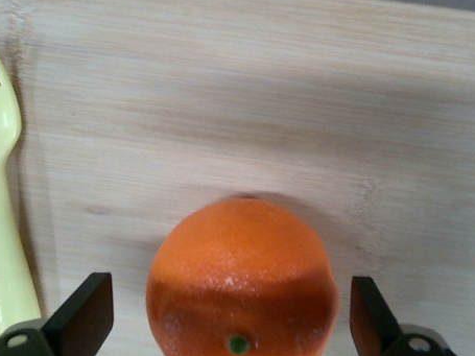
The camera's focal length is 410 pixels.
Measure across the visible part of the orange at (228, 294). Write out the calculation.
True span ≈ 7.2 cm
Edges: (146, 294), (337, 294)
Span in pixels = 337 - 146 = 191 px
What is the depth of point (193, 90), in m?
0.173
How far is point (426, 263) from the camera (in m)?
0.185
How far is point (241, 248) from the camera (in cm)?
14.4
